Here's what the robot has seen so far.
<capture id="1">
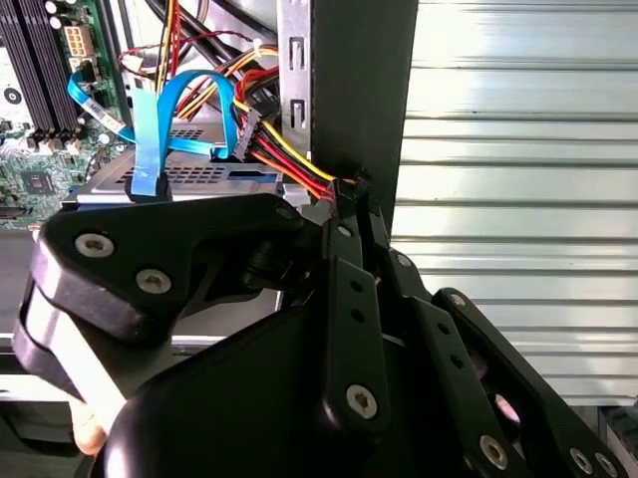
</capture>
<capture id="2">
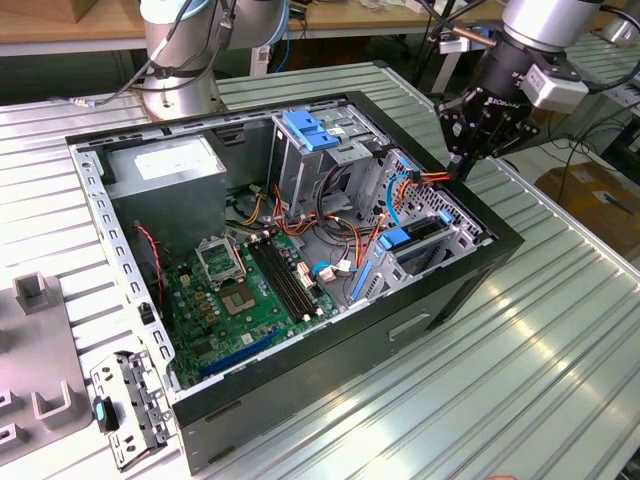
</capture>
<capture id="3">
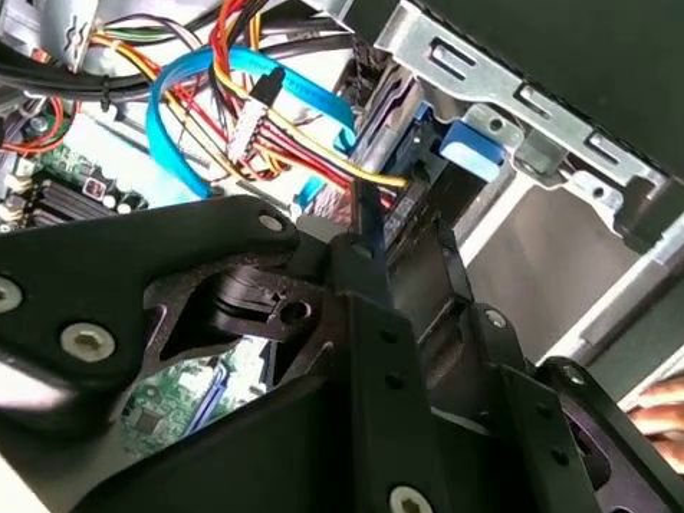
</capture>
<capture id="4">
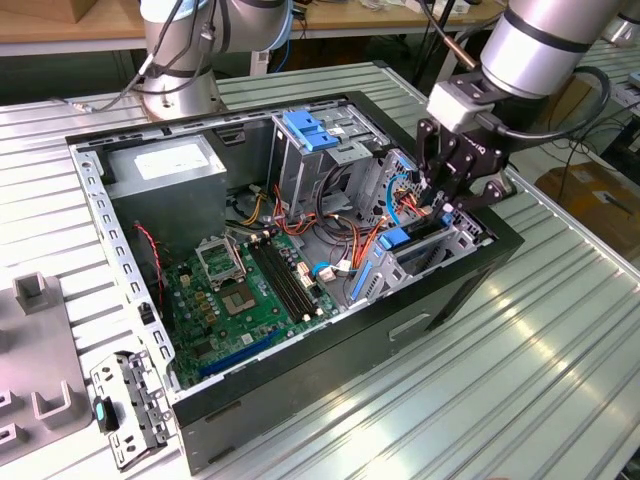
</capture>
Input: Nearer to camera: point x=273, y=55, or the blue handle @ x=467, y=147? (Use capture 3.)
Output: The blue handle @ x=467, y=147.
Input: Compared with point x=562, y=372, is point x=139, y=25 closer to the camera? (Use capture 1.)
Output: Yes.
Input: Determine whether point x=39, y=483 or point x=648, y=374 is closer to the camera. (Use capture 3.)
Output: Point x=39, y=483.
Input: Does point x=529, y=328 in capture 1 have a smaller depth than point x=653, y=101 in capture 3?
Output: No.
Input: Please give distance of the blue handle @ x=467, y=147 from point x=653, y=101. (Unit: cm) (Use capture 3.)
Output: Approx. 4.5 centimeters.
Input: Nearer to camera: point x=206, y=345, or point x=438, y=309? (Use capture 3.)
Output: Point x=206, y=345.
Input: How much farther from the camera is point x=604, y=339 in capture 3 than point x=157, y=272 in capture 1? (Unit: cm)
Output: 9.5 centimeters.
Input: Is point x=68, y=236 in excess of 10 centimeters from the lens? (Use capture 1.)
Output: No.
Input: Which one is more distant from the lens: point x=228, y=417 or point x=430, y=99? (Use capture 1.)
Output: Point x=430, y=99.
